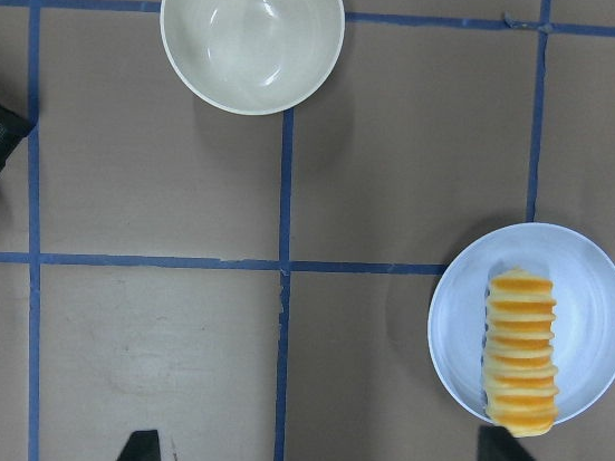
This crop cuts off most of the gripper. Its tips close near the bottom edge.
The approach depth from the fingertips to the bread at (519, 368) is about 30.4 centimetres.
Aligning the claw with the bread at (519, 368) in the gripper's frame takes 20.7 centimetres to the right and 8.2 centimetres down.
